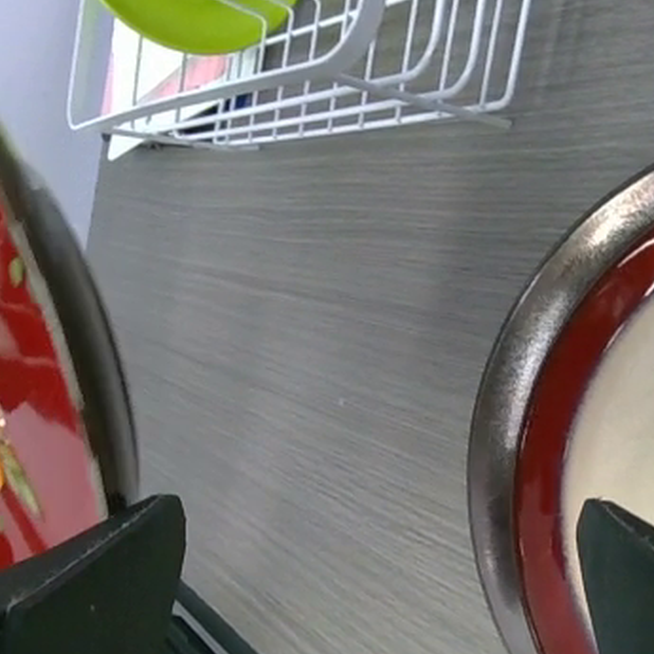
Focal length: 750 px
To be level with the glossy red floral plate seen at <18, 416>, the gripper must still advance 0.044m.
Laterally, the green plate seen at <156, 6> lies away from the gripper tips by 0.139m left.
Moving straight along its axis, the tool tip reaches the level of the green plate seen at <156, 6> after 0.392m.
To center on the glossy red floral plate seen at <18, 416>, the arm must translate left.
